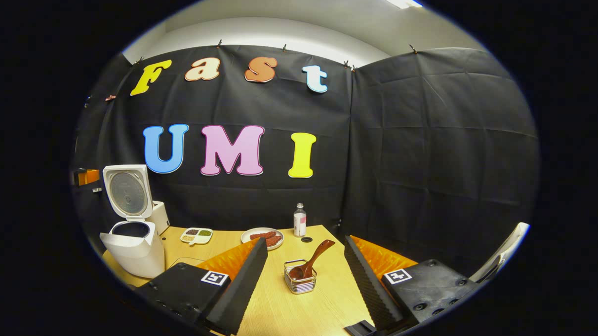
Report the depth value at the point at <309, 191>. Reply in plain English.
Along the camera's viewing axis, the point at <309, 191> is 40.3 inches out.
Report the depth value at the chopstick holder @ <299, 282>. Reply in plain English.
Along the camera's viewing axis, the chopstick holder @ <299, 282> is 13.0 inches out.
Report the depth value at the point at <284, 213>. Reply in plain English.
Along the camera's viewing axis, the point at <284, 213> is 37.7 inches out.
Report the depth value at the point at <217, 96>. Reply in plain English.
Along the camera's viewing axis, the point at <217, 96> is 29.6 inches out.
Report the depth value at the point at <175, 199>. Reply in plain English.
Along the camera's viewing axis, the point at <175, 199> is 27.3 inches out.
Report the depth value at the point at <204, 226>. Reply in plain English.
Along the camera's viewing axis, the point at <204, 226> is 30.5 inches out.
